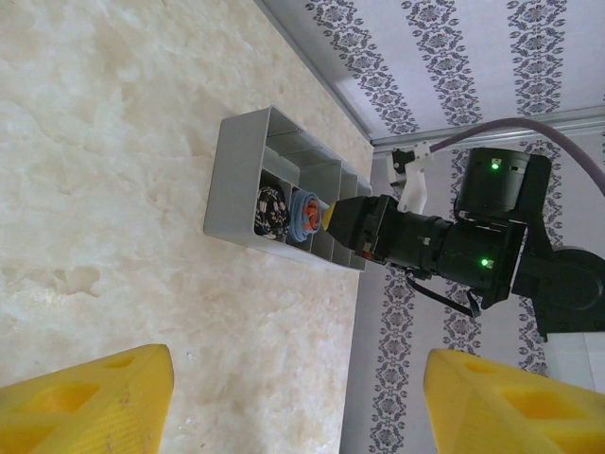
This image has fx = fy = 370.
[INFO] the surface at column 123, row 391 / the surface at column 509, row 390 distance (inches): 2.9
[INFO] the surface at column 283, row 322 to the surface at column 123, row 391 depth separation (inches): 20.1
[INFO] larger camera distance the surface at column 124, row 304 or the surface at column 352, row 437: surface at column 352, row 437
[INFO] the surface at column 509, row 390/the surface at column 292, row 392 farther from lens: surface at column 292, row 392
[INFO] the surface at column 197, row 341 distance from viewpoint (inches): 17.1
